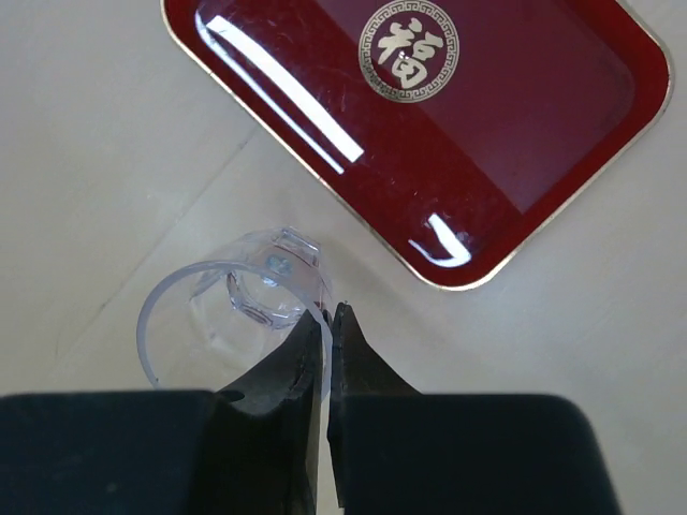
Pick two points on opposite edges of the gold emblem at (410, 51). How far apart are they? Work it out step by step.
Real size ≈ 5.4 cm
Endpoints: (359, 51), (458, 51)
Size in pixels = 458 − 359 = 99 px
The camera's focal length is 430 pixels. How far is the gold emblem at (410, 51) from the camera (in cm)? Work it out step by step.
Distance from the camera = focal length × real size / size in pixels = 430 × 5.4 / 99 = 23.5 cm
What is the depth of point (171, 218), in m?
0.262
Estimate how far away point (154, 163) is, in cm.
25.8
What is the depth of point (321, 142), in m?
0.243
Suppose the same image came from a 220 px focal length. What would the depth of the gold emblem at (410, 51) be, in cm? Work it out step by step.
Distance from the camera = focal length × real size / size in pixels = 220 × 5.4 / 99 = 12.0 cm
